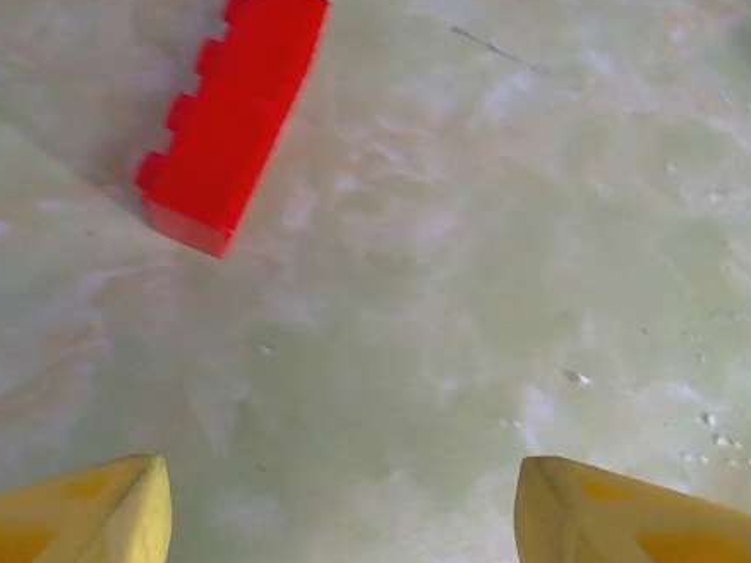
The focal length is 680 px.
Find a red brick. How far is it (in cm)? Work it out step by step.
Pixel: (235, 110)
Endpoints: (194, 90), (280, 133)
Size in the image = √((280 - 194)² + (133 - 90)²) = 96 px
Actual size ≈ 2.2 cm
Distance = focal length · actual size / size in the image = 680 · 2.2 / 96 = 15.6 cm
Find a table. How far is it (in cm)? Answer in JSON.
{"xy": [506, 273], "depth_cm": 18.9}
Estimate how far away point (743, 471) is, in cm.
18.8
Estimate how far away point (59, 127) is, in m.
0.18
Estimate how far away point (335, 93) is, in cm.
19.3
